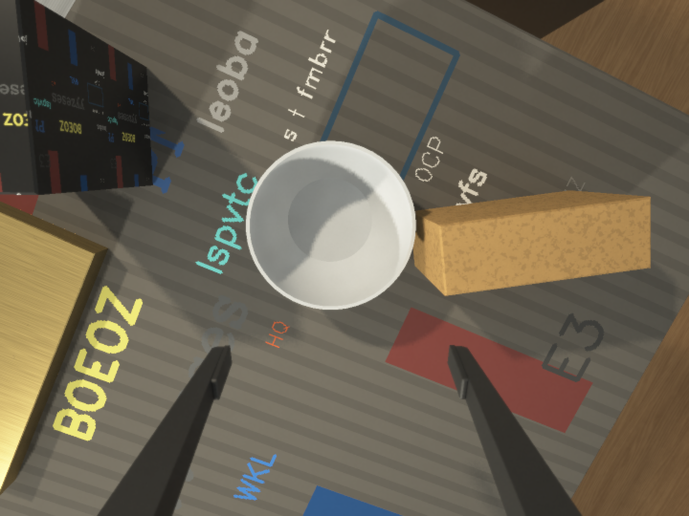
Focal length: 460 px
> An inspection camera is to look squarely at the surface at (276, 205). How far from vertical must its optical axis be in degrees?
50
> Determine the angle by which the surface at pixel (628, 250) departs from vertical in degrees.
90
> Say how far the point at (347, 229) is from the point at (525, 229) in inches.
3.8
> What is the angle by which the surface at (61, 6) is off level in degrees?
41
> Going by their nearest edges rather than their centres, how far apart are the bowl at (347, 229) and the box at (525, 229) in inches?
0.2
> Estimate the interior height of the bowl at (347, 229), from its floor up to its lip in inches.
1.4
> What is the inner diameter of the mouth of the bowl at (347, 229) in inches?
3.1
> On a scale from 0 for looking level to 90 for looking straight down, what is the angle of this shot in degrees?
79
